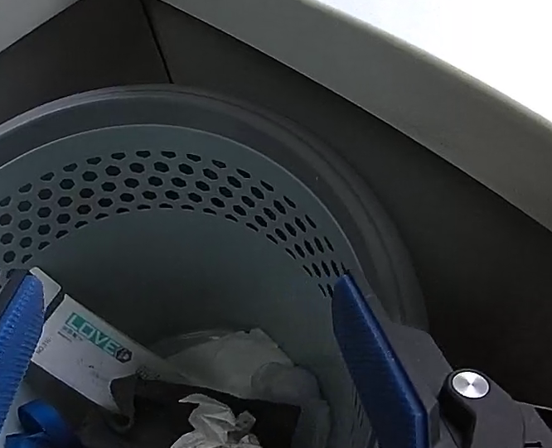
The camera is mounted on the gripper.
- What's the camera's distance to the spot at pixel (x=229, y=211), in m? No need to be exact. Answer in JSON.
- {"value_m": 0.29}
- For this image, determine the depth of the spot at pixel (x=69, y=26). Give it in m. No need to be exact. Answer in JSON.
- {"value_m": 0.25}
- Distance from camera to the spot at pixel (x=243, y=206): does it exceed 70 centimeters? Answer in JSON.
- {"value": false}
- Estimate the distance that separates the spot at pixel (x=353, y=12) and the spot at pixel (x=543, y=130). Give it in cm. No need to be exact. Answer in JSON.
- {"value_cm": 7}
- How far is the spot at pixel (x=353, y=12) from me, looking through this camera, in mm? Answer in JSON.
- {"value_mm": 150}
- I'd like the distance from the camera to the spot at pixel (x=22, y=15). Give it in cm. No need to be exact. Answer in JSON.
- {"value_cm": 22}
